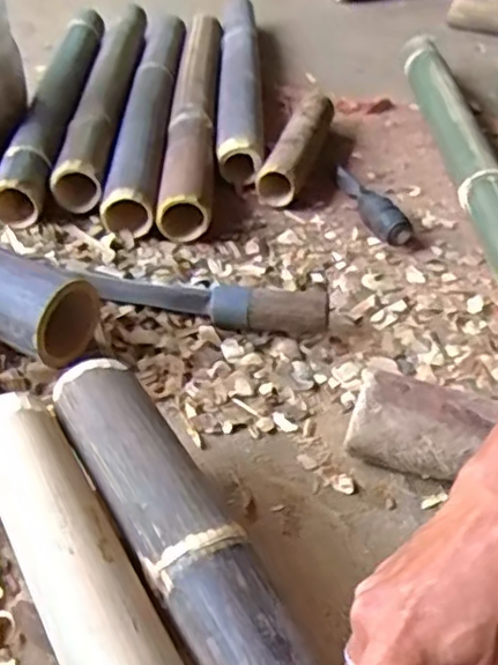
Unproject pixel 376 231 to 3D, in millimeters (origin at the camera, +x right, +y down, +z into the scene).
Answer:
(132, -105, 778)

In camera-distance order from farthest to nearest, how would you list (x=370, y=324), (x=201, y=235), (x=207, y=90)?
(x=207, y=90), (x=201, y=235), (x=370, y=324)

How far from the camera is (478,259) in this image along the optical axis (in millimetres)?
776

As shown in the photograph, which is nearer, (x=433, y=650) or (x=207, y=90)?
(x=433, y=650)

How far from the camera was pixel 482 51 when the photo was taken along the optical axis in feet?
3.95

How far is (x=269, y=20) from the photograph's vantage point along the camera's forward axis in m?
1.27

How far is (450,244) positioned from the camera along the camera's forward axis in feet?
2.61

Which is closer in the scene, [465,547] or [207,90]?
[465,547]

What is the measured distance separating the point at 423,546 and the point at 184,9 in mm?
1201

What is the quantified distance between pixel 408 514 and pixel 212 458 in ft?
0.50

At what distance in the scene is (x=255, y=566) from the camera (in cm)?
40.3

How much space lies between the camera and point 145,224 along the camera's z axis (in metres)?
0.76

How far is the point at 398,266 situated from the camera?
76.3 cm

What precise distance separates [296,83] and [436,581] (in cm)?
89.5

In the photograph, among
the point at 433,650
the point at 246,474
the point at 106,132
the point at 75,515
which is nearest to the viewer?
the point at 433,650

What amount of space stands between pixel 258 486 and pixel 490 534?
9.83 inches

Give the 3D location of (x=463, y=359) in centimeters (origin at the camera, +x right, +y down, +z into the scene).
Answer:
(19.2, 2.5, 66.6)

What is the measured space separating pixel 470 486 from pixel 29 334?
36.7cm

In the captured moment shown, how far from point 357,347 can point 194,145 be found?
0.33 meters

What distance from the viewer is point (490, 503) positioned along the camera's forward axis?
331 millimetres

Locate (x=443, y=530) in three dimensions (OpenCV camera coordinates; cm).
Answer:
(8.9, 9.1, 33.6)

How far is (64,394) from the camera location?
18.65 inches

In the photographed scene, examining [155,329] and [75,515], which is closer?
[75,515]
